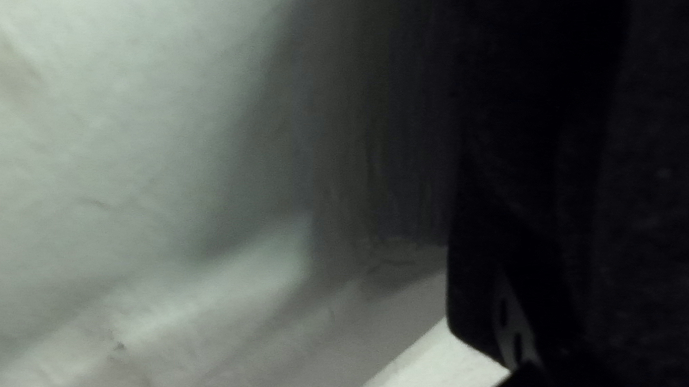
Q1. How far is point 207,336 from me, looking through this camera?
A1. Approx. 14.3 cm.

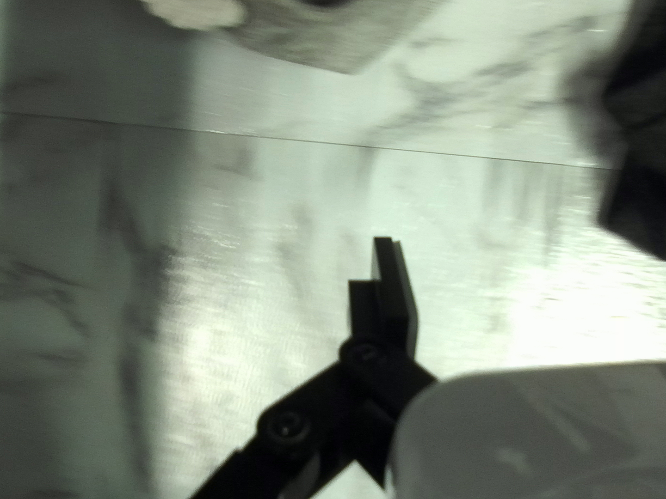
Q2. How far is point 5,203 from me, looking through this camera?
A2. Approx. 34.9 cm.

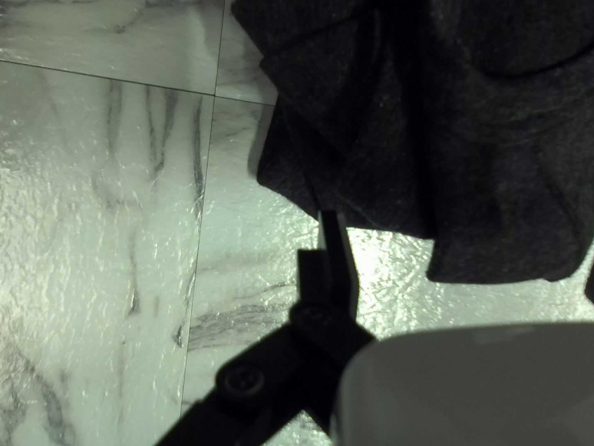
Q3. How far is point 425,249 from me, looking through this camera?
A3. Approx. 26.8 cm.

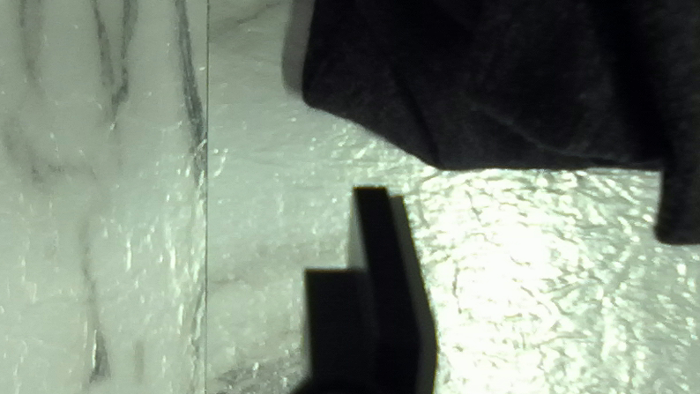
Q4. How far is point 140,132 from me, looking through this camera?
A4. Approx. 24.7 cm.

